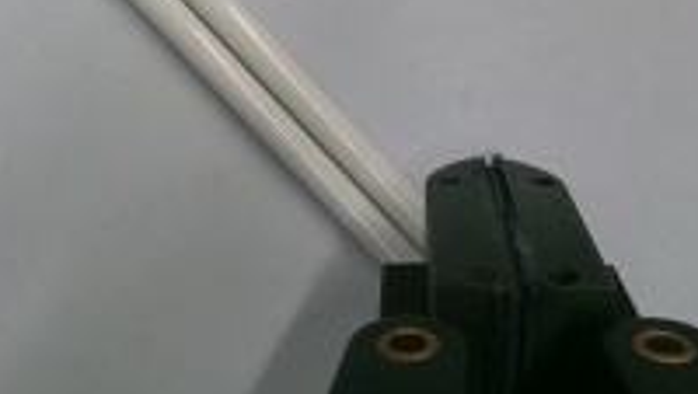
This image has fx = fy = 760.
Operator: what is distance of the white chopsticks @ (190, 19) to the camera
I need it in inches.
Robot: 5.4 in from the camera.
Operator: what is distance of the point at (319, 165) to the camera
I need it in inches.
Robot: 5.0 in from the camera.
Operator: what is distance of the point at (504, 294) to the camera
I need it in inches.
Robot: 3.0 in from the camera.
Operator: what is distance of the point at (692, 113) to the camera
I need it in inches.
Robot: 5.3 in from the camera.
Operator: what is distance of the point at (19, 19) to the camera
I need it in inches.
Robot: 5.3 in from the camera.
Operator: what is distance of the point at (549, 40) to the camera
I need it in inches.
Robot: 5.5 in from the camera.
